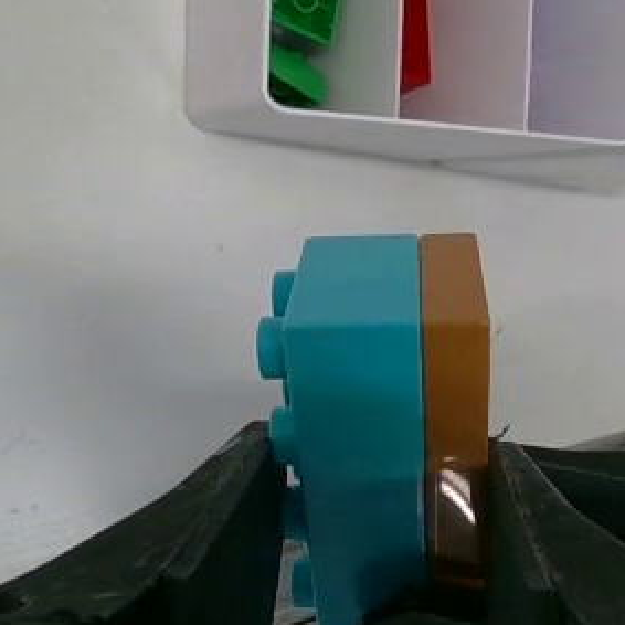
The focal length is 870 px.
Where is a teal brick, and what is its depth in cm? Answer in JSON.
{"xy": [354, 418], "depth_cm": 13.3}
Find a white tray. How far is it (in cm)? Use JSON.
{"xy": [418, 135], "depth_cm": 37.4}
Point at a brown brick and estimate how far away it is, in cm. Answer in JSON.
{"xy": [456, 374], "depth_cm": 13.1}
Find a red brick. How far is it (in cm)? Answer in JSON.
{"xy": [418, 18], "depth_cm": 39.2}
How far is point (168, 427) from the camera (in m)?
0.388
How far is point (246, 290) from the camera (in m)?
0.408
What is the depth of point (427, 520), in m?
0.141
